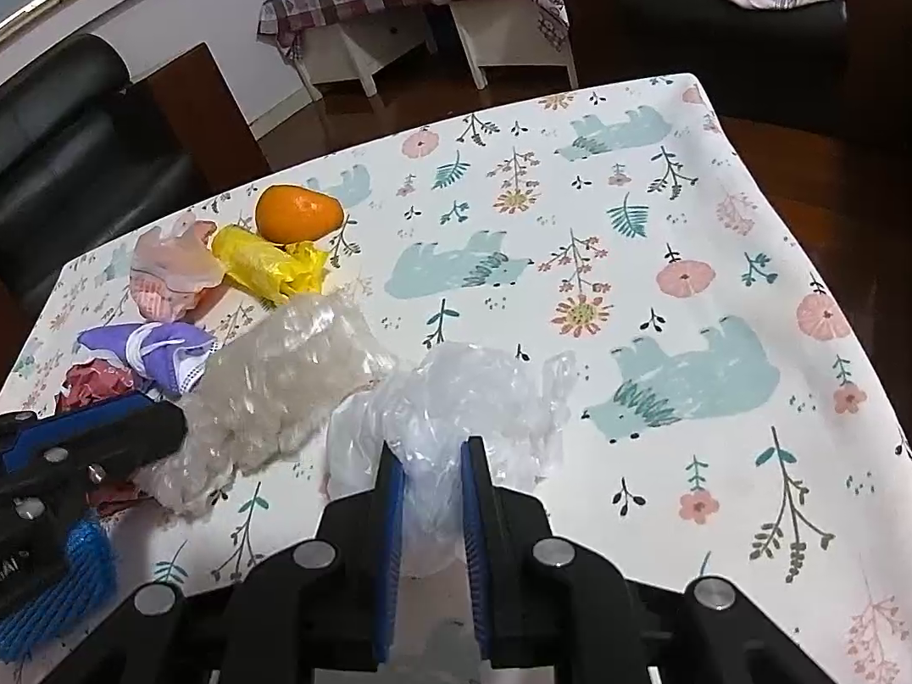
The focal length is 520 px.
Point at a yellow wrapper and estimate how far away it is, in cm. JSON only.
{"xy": [261, 267], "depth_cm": 23.4}
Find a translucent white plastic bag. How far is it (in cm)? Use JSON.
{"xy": [270, 386], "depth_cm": 17.8}
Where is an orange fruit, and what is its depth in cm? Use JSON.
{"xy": [290, 214], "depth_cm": 27.1}
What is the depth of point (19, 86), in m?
1.108
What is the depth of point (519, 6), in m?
1.270
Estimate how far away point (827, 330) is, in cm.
13.6
